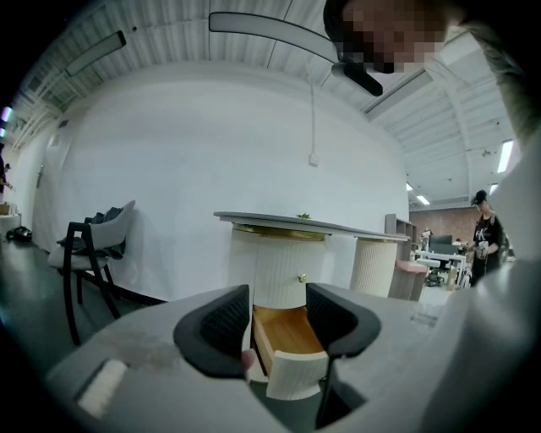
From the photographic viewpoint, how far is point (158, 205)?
0.681 m

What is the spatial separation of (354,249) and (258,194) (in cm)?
103.4

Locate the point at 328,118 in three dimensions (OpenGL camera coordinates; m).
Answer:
(0.576, 1.059, -1.083)

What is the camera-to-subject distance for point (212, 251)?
76.6cm

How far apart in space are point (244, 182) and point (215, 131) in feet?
1.541

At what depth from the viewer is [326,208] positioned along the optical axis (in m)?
1.000

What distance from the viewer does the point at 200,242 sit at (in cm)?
74.9

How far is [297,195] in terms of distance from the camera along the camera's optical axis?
933 mm

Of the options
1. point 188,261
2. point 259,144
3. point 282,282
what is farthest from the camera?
point 259,144

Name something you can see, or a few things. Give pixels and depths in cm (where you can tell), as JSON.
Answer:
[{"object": "ribbed white ceiling", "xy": [169, 41]}, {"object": "dark-framed chair", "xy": [93, 254]}, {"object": "plain white wall", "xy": [187, 160], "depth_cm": 73.7}, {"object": "white table", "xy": [338, 227]}, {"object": "brick wall", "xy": [440, 213]}]

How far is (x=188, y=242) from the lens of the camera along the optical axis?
28.66 inches

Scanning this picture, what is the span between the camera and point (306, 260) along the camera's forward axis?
362 mm

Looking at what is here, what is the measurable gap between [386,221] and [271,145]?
150.0cm

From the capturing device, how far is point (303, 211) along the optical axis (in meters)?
0.942

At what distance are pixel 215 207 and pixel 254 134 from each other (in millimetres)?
627

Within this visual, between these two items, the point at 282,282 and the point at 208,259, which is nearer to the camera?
the point at 282,282

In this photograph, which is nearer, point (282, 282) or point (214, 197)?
point (282, 282)

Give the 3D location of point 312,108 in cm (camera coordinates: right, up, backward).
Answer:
(39.4, 113.3, -103.8)
